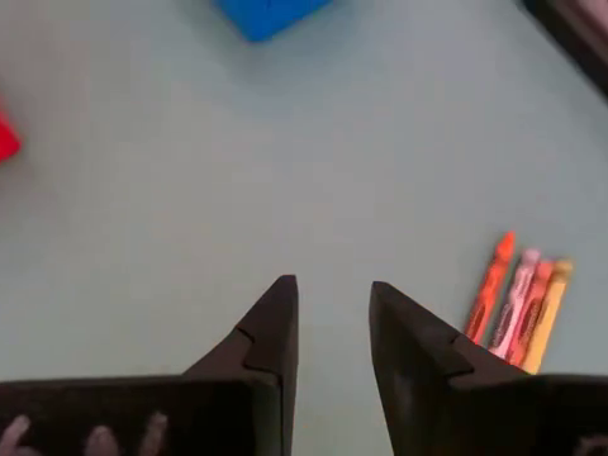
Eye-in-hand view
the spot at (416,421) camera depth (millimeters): 74
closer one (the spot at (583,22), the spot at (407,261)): spot at (407,261)
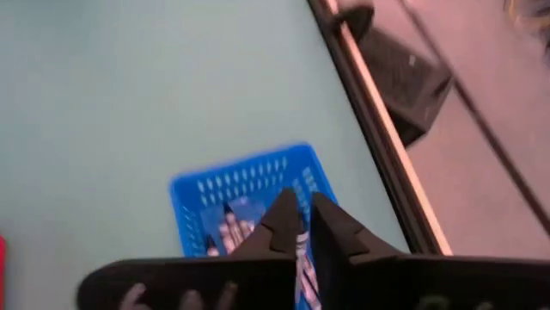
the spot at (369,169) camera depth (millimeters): 300
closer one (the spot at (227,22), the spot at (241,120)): spot at (241,120)
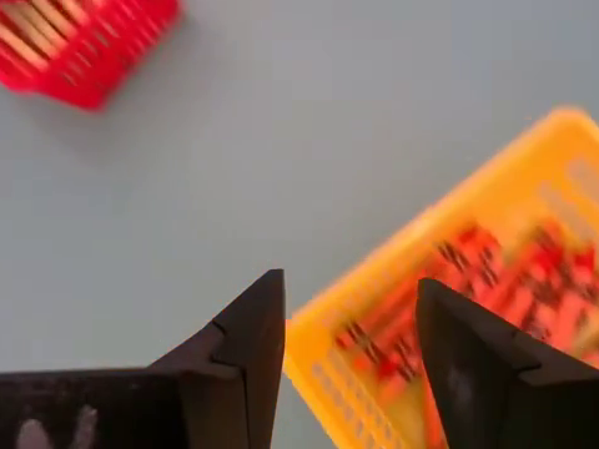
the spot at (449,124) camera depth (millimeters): 213
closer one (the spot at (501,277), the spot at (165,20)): spot at (501,277)
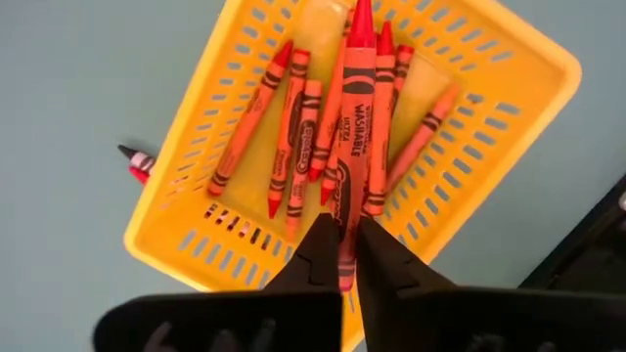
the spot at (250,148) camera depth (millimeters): 171
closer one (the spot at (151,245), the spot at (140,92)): spot at (151,245)
